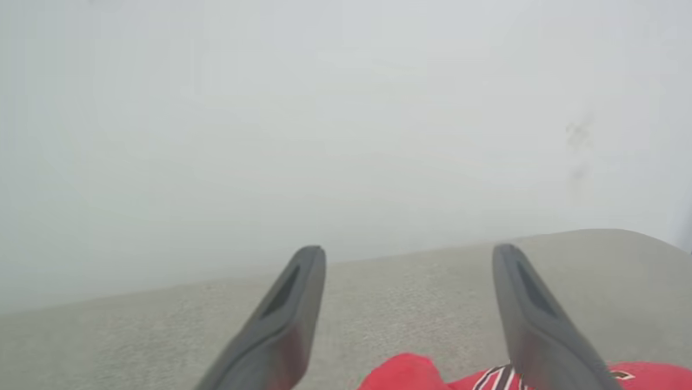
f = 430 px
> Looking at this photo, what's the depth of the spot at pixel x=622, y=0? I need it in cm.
Roughly 68.7 cm.
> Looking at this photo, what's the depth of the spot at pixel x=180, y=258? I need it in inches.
Maybe 24.4 in.
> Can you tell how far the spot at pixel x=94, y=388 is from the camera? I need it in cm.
30.4 cm from the camera.
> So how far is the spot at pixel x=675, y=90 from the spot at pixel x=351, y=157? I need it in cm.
Estimated: 71.5 cm.
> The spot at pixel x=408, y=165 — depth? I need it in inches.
Around 26.4 in.
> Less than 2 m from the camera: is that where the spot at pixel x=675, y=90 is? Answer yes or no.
yes
